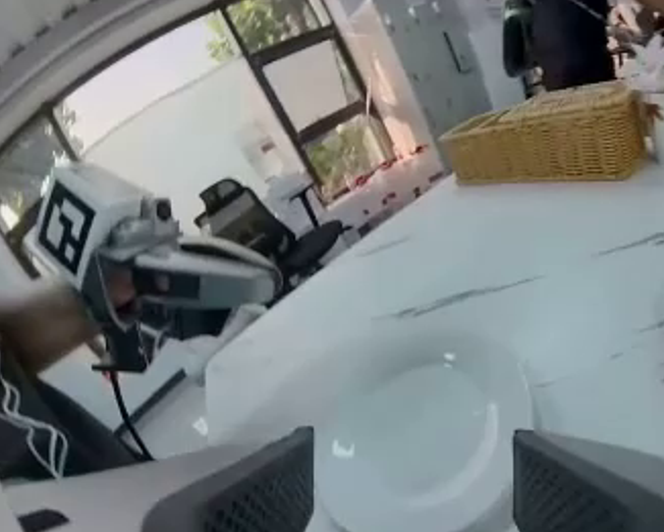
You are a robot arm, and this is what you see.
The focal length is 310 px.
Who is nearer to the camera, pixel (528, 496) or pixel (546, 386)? Pixel (528, 496) is nearer.
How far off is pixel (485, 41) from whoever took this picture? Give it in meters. I'd estimate 2.576 meters.
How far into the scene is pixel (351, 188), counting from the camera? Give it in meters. Roughly 3.066 meters.
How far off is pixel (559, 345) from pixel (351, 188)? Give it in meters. It comes to 3.016 meters.
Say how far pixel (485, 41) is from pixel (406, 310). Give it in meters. Roughly 3.615 meters in a straight line.
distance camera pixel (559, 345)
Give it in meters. About 0.167 meters.
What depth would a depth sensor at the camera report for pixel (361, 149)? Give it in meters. It's 3.162 meters away.
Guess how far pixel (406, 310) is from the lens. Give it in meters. It's roughly 0.306 meters from the lens.
